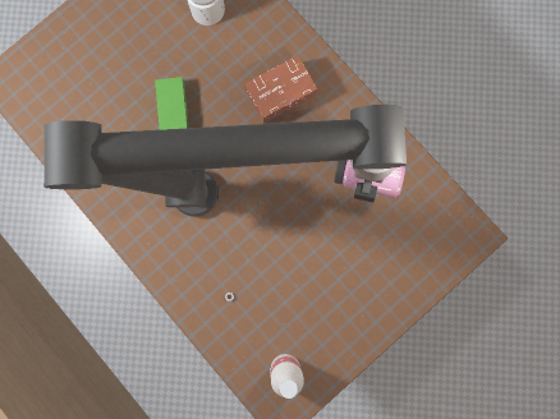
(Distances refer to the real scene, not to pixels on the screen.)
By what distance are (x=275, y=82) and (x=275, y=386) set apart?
58.6 centimetres

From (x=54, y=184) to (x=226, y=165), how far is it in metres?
0.222

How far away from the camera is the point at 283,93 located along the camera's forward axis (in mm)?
1511

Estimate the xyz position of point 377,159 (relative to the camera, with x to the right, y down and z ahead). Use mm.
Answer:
(131, -68, 1014)

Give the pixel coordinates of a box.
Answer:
(280, 88)

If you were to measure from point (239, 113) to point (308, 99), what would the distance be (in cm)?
14.8

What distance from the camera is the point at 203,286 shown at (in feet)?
5.088

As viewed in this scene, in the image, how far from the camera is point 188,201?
1327mm

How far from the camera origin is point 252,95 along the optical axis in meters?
1.510

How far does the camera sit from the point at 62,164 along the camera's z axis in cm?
92.3

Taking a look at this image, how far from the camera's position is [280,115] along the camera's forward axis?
5.171 ft

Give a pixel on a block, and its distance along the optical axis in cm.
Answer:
[171,104], 153.1 cm

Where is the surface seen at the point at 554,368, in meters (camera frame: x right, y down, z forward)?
(0.778, 0.449, 2.238)

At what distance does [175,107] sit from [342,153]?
1.983 feet

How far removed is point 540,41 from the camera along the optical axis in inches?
90.55

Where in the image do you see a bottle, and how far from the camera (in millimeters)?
[287,376], 1354 millimeters

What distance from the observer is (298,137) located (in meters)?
0.999
